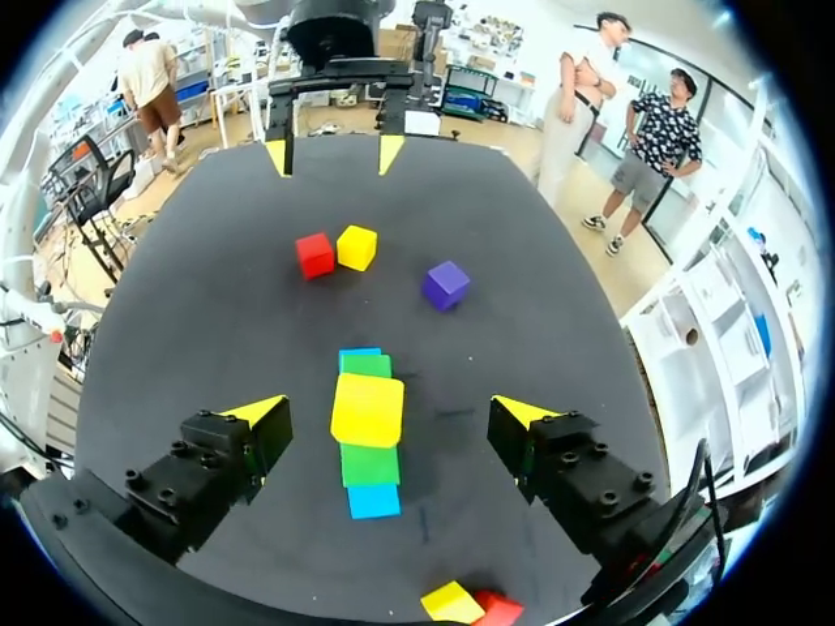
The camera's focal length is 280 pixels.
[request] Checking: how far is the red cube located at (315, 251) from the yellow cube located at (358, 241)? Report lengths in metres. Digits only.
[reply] 0.043
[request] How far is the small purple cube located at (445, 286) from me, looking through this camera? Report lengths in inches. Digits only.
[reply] 9.5
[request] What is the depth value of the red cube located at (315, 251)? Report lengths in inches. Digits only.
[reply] 9.9
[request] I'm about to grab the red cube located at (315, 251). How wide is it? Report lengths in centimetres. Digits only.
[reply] 3.4
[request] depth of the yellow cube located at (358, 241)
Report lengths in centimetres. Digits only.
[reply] 26.3
